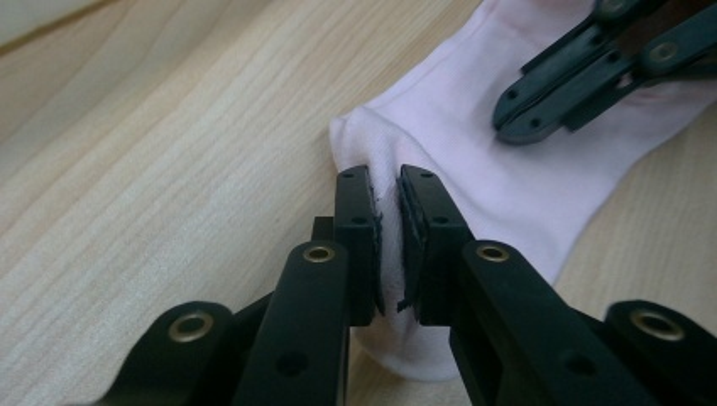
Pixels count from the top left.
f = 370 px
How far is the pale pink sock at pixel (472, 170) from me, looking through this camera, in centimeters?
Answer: It's about 12.1 cm away.
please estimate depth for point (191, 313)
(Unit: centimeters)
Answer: 6.2 cm.
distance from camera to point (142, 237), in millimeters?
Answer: I'd estimate 108 mm.
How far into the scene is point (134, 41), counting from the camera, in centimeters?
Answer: Looks like 13.8 cm.
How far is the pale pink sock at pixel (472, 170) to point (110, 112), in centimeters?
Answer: About 12.3 cm apart.
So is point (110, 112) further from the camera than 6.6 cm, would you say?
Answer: yes
